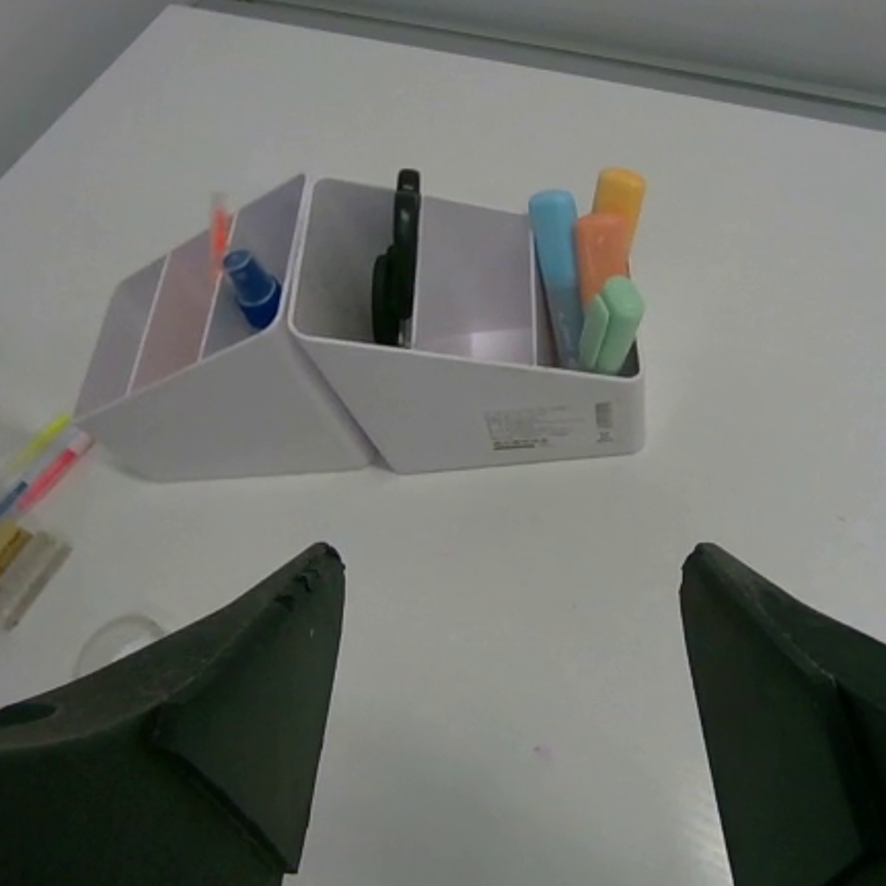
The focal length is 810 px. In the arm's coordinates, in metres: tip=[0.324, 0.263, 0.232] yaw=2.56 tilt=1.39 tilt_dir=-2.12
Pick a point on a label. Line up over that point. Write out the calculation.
Label: pixel (556, 426)
Where the gripper would land: (609, 774)
Offset right in the image ≈ -0.013 m
Offset up in the image ≈ 0.157 m
Image right, in the arm's axes = (cos(yaw), sin(yaw)) = (cos(2.56), sin(2.56)) = (-0.836, 0.549)
Image up, in the arm's axes = (-sin(yaw), cos(yaw)) = (-0.549, -0.836)
Move = offset right × image right + offset up × image up = -0.013 × (-0.836, 0.549) + 0.157 × (-0.549, -0.836) = (-0.075, -0.138) m
Goal = tip + move = (0.324, 0.263) + (-0.075, -0.138) = (0.249, 0.125) m
Distance to move = √((-0.075)² + (-0.138)²) = 0.157 m
Already lined up (within 0.02 m)? 0.157 ≥ 0.02, so no
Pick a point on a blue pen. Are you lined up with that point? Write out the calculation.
Blue pen: pixel (549, 206)
Where the gripper would land: (609, 774)
Offset right in the image ≈ -0.005 m
Offset up in the image ≈ 0.235 m
Image right, in the arm's axes = (cos(yaw), sin(yaw)) = (cos(2.56), sin(2.56)) = (-0.836, 0.549)
Image up, in the arm's axes = (-sin(yaw), cos(yaw)) = (-0.549, -0.836)
Move = offset right × image right + offset up × image up = -0.005 × (-0.836, 0.549) + 0.235 × (-0.549, -0.836) = (-0.125, -0.199) m
Goal = tip + move = (0.324, 0.263) + (-0.125, -0.199) = (0.199, 0.064) m
Distance to move = √((-0.125)² + (-0.199)²) = 0.235 m
Lined up (within 0.02 m)? 0.235 ≥ 0.02, so no
